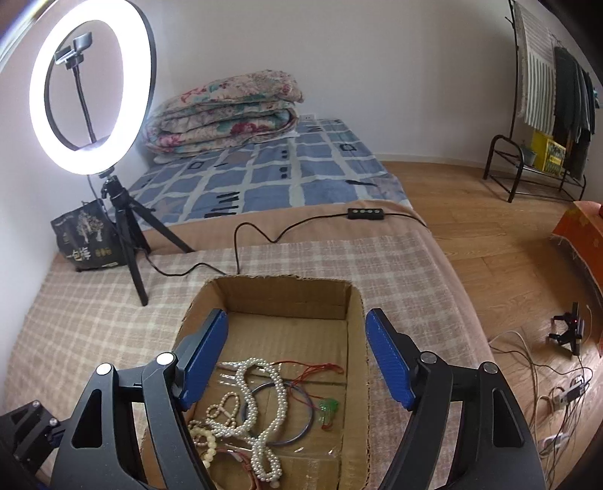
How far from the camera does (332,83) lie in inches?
43.31

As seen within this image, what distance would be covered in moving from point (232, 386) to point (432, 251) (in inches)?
13.65

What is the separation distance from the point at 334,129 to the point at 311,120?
28.3 cm

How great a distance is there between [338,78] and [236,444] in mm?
1540

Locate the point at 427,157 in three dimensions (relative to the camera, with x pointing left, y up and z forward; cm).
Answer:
(-93.7, 67.0, 138.5)

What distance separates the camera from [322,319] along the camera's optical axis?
0.263 meters

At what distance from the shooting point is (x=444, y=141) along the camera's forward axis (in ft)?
4.216

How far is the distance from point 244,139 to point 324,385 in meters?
0.970

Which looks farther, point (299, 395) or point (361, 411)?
point (299, 395)

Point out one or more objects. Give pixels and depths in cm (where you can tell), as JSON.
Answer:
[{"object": "lit ring light", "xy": [91, 87]}, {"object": "checked beige blanket", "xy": [94, 320]}, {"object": "folded floral quilt", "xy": [226, 113], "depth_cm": 81.8}, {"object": "small green charm", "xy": [327, 409], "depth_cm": 18.4}, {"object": "pearl necklace", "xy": [264, 415]}, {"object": "clothes rack", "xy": [520, 164]}]

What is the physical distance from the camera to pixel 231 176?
0.673 m

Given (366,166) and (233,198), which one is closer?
(233,198)

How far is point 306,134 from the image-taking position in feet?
3.177

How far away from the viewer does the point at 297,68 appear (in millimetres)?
1037

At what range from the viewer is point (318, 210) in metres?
0.441

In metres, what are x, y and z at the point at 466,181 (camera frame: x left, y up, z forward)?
(-1.120, 0.459, 1.189)

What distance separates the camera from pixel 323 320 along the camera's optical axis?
261 mm

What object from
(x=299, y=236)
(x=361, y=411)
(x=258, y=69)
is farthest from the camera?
(x=258, y=69)
